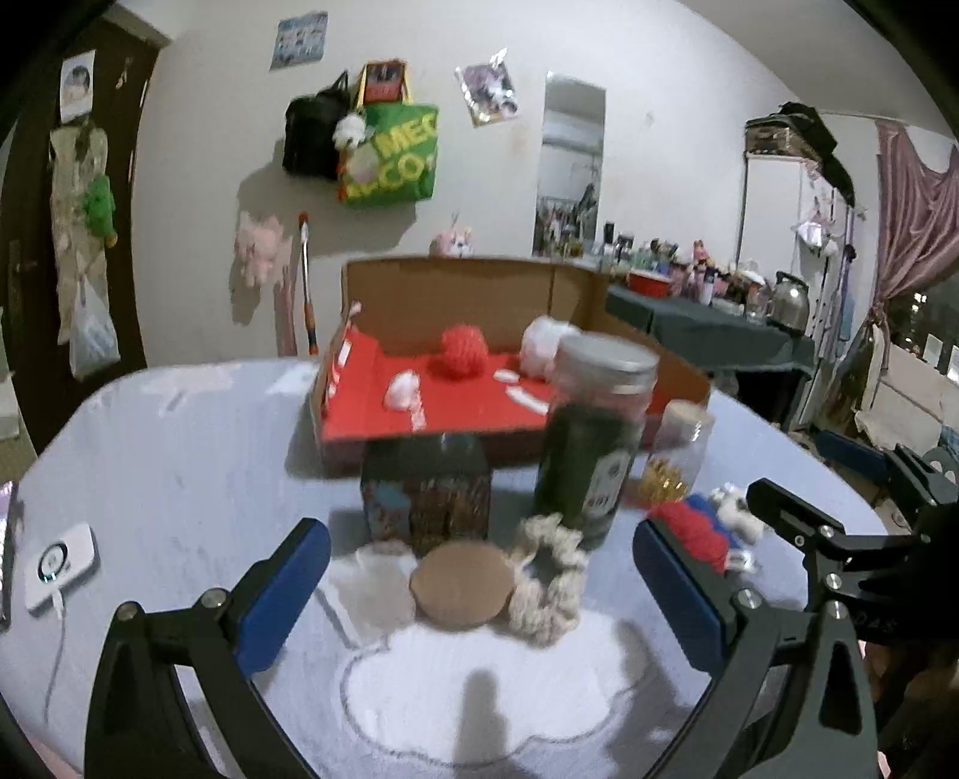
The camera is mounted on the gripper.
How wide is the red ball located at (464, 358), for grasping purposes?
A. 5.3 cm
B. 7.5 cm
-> A.
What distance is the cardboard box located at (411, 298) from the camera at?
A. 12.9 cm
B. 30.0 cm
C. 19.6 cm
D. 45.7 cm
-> D.
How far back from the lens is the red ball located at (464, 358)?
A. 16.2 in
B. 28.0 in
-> A.
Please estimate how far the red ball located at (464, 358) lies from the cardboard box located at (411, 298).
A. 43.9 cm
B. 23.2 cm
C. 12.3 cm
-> C.
